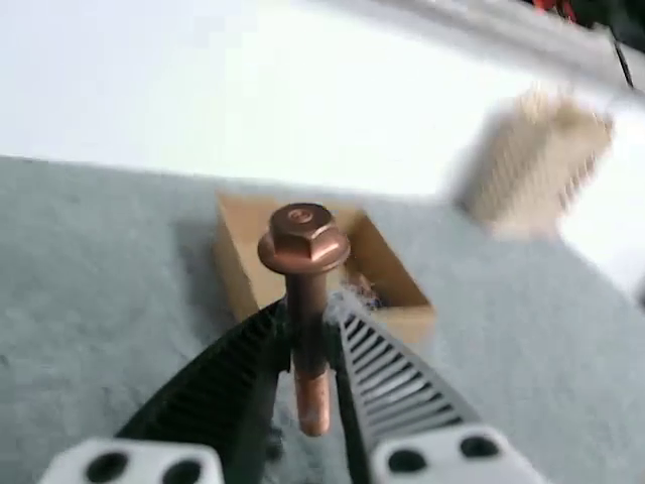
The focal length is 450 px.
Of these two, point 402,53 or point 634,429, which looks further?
point 402,53

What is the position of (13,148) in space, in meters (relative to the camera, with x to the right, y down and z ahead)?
(-0.293, -0.087, 0.431)

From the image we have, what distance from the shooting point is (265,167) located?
0.549m

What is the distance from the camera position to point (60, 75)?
40.9 cm

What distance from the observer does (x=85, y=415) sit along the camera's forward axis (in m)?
0.262

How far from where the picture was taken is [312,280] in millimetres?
112

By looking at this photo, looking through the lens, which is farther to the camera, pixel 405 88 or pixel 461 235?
pixel 461 235

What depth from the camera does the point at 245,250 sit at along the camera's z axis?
43.6cm

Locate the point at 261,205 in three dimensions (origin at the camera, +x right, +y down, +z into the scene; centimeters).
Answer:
(-5.8, -3.3, 42.4)

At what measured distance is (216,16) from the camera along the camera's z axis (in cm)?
42.9

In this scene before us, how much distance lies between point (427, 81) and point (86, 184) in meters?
0.403

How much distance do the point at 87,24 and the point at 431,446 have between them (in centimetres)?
44.6

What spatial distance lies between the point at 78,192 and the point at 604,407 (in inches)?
21.02

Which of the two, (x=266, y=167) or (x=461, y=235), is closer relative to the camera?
(x=266, y=167)

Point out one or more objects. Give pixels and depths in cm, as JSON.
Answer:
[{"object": "copper bolt", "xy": [303, 242], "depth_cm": 10.3}]

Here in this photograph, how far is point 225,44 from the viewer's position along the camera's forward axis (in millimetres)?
447

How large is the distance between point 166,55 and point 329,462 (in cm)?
37.8

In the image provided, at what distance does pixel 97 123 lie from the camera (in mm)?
446
